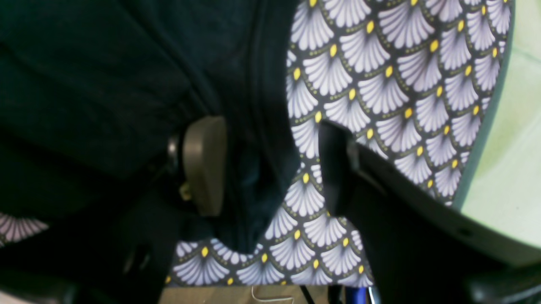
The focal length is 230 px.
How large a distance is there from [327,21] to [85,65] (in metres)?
0.130

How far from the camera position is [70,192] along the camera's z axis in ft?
0.384

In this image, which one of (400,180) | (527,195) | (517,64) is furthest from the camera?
(527,195)

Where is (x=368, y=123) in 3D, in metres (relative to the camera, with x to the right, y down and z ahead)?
(0.065, -0.019, 0.154)

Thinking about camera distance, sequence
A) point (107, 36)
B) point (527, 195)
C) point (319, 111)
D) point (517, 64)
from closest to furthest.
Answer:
1. point (107, 36)
2. point (319, 111)
3. point (517, 64)
4. point (527, 195)

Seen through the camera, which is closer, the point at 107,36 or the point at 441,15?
the point at 107,36

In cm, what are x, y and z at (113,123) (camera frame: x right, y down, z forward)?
(-8.1, -1.5, 11.7)

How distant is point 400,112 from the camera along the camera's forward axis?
0.156m

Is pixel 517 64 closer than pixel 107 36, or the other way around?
pixel 107 36

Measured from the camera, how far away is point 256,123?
134 mm

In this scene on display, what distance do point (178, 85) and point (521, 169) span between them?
0.289 metres

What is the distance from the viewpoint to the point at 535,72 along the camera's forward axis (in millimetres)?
180

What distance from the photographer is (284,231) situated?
0.156m

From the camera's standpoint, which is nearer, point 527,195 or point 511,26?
point 511,26

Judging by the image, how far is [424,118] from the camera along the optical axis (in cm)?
16.0

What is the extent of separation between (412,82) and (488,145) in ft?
0.311

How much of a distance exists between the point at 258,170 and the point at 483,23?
180 mm

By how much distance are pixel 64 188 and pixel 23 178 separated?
0.063ft

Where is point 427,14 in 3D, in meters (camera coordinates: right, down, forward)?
(0.098, -0.086, 0.144)

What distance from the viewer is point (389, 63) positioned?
148 millimetres

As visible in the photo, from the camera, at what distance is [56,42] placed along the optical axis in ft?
0.348

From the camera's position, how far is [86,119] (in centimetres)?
11.5

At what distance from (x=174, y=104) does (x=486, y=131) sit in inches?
8.78
